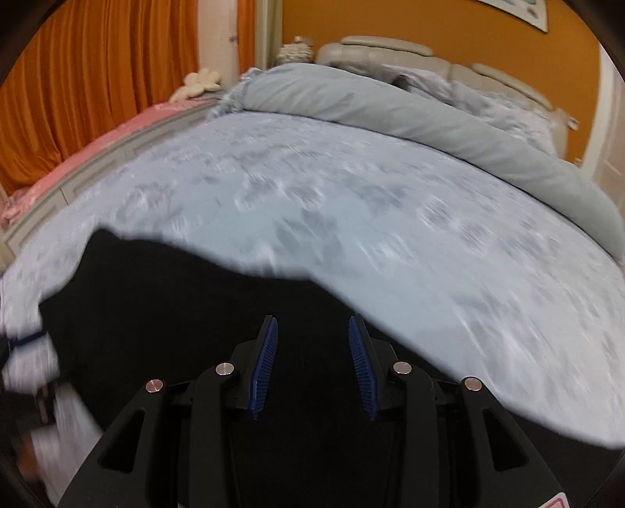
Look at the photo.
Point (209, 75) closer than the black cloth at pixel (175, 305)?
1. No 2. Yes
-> 1. No
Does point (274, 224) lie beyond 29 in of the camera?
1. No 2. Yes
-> 1. No
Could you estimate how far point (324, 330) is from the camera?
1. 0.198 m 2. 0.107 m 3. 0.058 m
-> 1. 0.198 m
